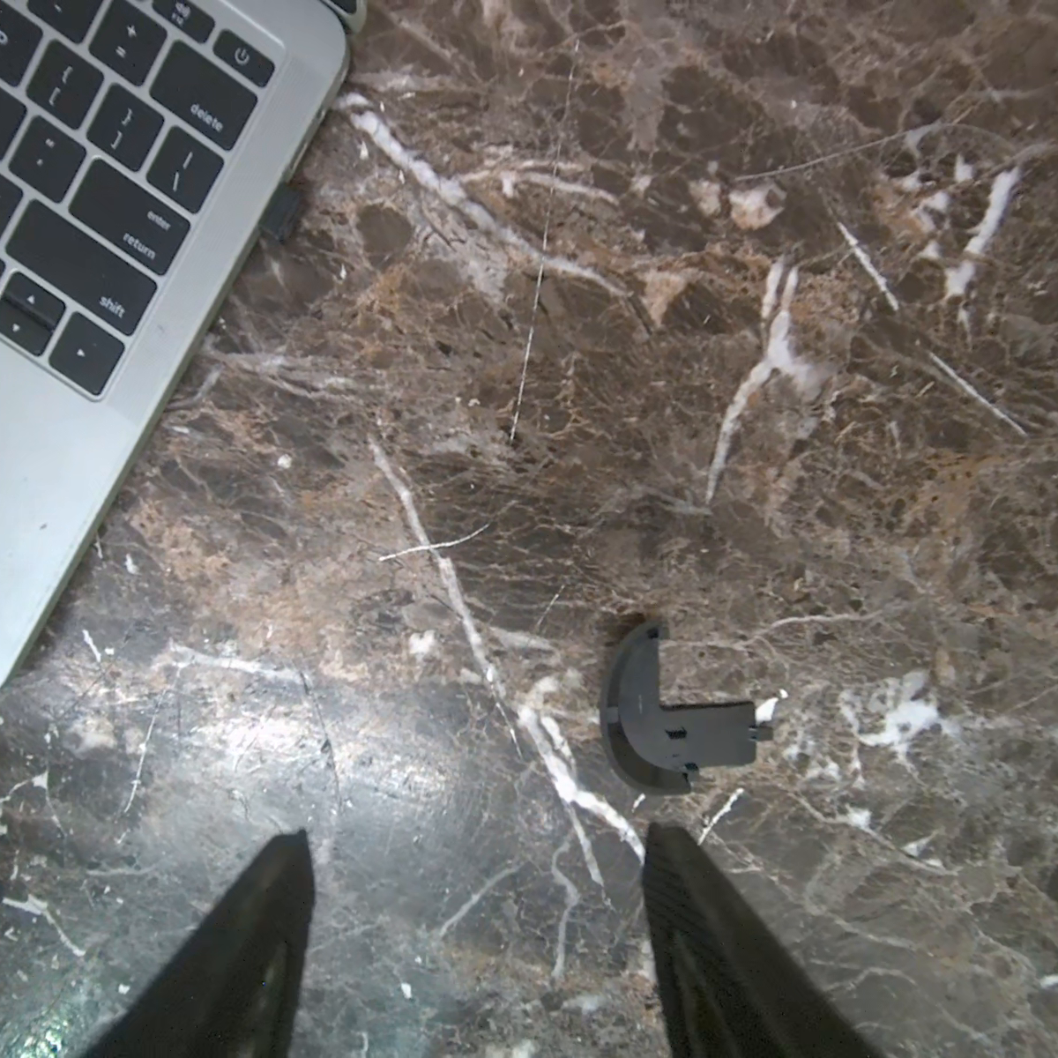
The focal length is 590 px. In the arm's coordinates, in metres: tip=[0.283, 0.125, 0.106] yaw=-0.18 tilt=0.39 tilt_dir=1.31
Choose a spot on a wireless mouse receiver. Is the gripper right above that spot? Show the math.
Wireless mouse receiver: pixel (284, 212)
Spot straight below the gripper: (471, 672)
Error right in the image ≈ -0.055 m
Error up in the image ≈ 0.127 m
Image right, in the arm's axes = (cos(yaw), sin(yaw)) = (cos(-0.18), sin(-0.18)) = (0.984, -0.179)
Image up, in the arm's axes = (-sin(yaw), cos(yaw)) = (0.179, 0.984)
Move = error right × image right + error up × image up = -0.055 × (0.984, -0.179) + 0.127 × (0.179, 0.984) = (-0.031, 0.135) m
New position = tip + move = (0.283, 0.125) + (-0.031, 0.135) = (0.252, 0.260) m
Distance to move = √((-0.031)² + 0.135²) = 0.139 m
Lined up (within 0.02 m)? 0.139 ≥ 0.02, so no
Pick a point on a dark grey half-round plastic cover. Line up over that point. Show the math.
Dark grey half-round plastic cover: pixel (669, 723)
Spot straight below the gripper: (471, 672)
Error right in the image ≈ 0.064 m
Error up in the image ≈ -0.015 m
Image right, in the arm's axes = (cos(yaw), sin(yaw)) = (cos(-0.18), sin(-0.18)) = (0.984, -0.179)
Image up, in the arm's axes = (-sin(yaw), cos(yaw)) = (0.179, 0.984)
Move = error right × image right + error up × image up = 0.064 × (0.984, -0.179) + (-0.015) × (0.179, 0.984) = (0.060, -0.026) m
New position = tip + move = (0.283, 0.125) + (0.060, -0.026) = (0.343, 0.099) m
Distance to move = √(0.060² + (-0.026)²) = 0.065 m
Already lined up (within 0.02 m)? 0.065 ≥ 0.02, so no
